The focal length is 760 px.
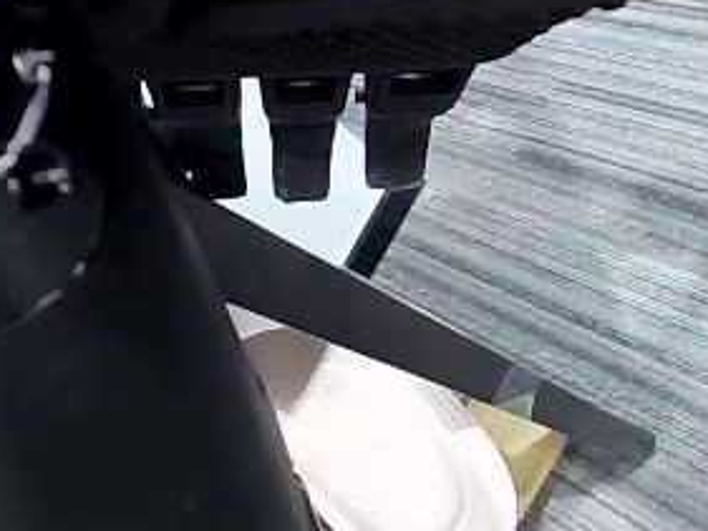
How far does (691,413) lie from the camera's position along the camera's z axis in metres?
0.627

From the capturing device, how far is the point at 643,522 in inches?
24.49

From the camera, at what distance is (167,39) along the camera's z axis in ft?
0.196

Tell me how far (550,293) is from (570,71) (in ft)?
0.663

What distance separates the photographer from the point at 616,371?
25.84 inches

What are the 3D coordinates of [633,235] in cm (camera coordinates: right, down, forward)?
(22.0, -2.4, 67.5)

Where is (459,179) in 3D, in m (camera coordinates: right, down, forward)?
(0.096, -0.081, 0.757)

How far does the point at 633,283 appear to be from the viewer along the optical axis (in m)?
0.666

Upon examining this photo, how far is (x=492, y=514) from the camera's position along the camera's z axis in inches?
14.23

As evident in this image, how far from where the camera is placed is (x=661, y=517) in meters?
0.618

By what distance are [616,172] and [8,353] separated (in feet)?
2.261

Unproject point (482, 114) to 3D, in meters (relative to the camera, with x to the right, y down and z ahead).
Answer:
(0.117, -0.143, 0.763)

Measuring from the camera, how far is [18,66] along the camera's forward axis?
0.053 m

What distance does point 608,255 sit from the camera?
679 millimetres

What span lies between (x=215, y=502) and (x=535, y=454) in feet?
1.695
